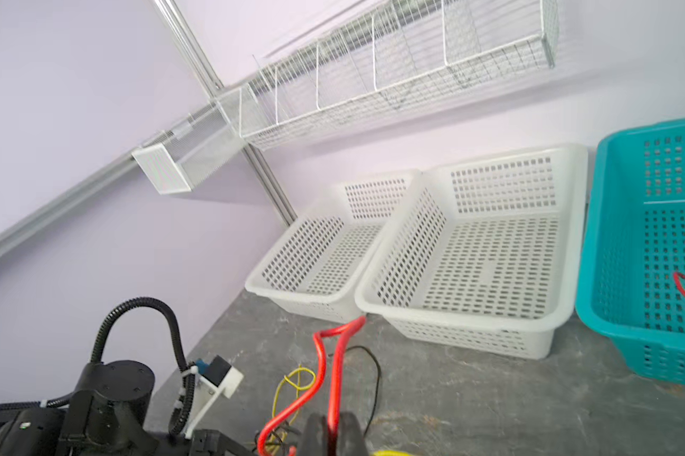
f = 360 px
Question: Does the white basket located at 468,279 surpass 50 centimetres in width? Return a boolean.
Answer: False

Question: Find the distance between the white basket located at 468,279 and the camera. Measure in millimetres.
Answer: ~570 millimetres.

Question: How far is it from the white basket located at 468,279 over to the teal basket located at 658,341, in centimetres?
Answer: ~28.6 centimetres.

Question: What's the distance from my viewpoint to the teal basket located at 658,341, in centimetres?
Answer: ~28.8 centimetres.

